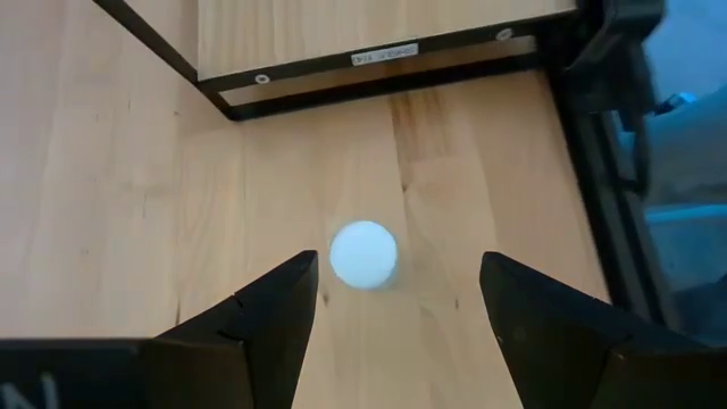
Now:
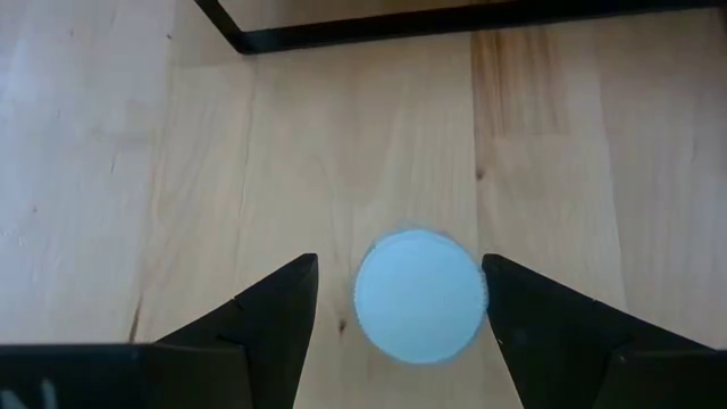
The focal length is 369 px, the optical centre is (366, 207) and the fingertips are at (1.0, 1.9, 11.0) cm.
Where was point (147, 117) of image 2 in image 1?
[164, 172]
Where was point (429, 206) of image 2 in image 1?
[374, 210]
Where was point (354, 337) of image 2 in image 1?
[336, 308]
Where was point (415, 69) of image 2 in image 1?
[354, 122]
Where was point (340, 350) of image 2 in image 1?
[328, 319]
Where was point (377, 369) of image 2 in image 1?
[355, 332]
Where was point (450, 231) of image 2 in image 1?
[388, 226]
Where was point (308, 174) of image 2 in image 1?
[290, 199]
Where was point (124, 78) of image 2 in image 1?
[143, 146]
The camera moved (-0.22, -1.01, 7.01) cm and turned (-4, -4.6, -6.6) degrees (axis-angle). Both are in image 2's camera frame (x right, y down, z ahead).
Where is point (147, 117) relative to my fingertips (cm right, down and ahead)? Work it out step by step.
Match in image 1: (164, 172)
Lens distortion: small
Without the rotation = (164, 172) rotated by (4, 4.6, 6.6) degrees = (206, 127)
Disparity in x = 206 - 147 = 59 px
Pixels from centre = 206 - 366 = -160 px
Depth = (focal length * move right - pixels from centre * move ahead) / disparity = (369 * (-0.22) - (-160) * 7.01) / 59 = (-81.18 - (-1121.6)) / 59 = 1040.42 / 59 = 17.6 cm
Right of the camera ≈ -10.6 cm
Down from the camera ≈ -4.4 cm
From the fingertips = (right, down, depth) - fingertips = (-10.6, -4.4, 17.6) - (1.0, 1.9, 11.0) = (-11.6, -6.3, 6.6) cm
Is that point where the fingertips would close? no
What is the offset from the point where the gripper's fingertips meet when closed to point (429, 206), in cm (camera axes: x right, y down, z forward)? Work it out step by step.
Match in image 1: (374, 210)
Lens distortion: small
Without the rotation = (374, 210) rotated by (4, 4.6, 6.6) degrees = (405, 187)
Disparity in x = 405 - 429 = -24 px
Pixels from centre = 405 - 366 = 39 px
Depth = (focal length * move right - pixels from centre * move ahead) / disparity = (369 * (-0.22) - 39 * 7.01) / (-24) = (-81.18 - 273.39) / (-24) = -354.57 / (-24) = 14.8 cm
Right of the camera = (x - centre x) * depth / focal length = (429 - 366) * 14.8 / 369 = 2.5 cm
Down from the camera = (y - centre y) * depth / focal length = (206 - 207) * 14.8 / 369 = 0.0 cm
From the fingertips = (right, down, depth) - fingertips = (2.5, 0.0, 14.8) - (1.0, 1.9, 11.0) = (1.5, -1.9, 3.8) cm
Is that point where the fingertips would close? no
